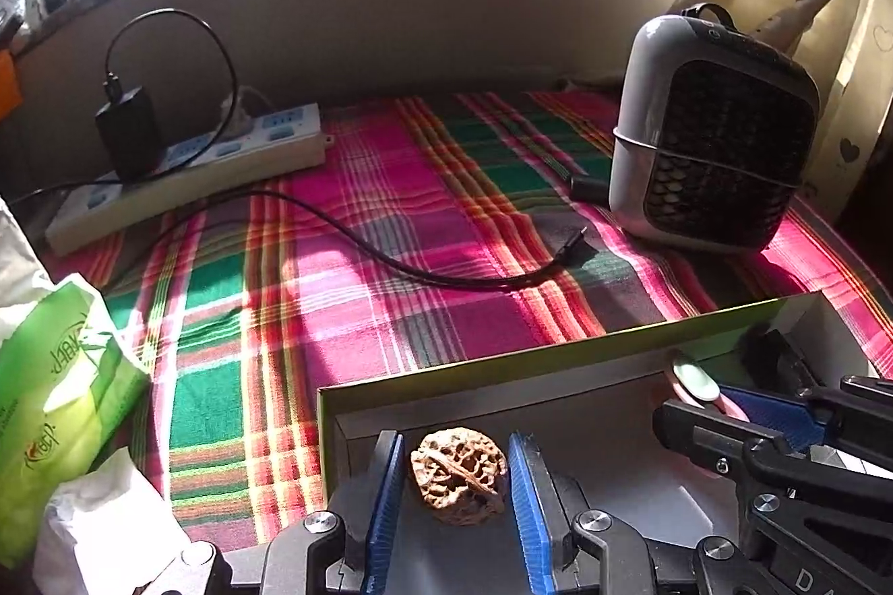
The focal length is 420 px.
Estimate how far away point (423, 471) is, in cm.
10.7
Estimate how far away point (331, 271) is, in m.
0.196
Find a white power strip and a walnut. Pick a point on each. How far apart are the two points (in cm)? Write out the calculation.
White power strip: pixel (280, 143), depth ≈ 24.7 cm
Walnut: pixel (460, 472), depth ≈ 10.4 cm
Gap across the image ≈ 20.7 cm
Depth gap = 24.7 - 10.4 = 14.3 cm
Total distance = √(gap across the image² + depth gap²) = √(20.7² + 14.3²) = 25.2 cm
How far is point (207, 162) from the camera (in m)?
0.237
